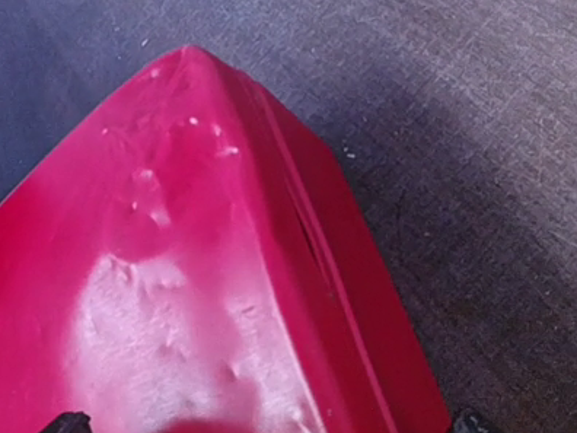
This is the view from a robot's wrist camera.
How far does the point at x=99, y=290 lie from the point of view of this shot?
131 millimeters.
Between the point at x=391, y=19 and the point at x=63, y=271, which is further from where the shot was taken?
The point at x=391, y=19.
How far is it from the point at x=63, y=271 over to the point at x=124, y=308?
34 millimeters.
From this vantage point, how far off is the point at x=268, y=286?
102 millimeters.
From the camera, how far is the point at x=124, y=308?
124 millimeters.
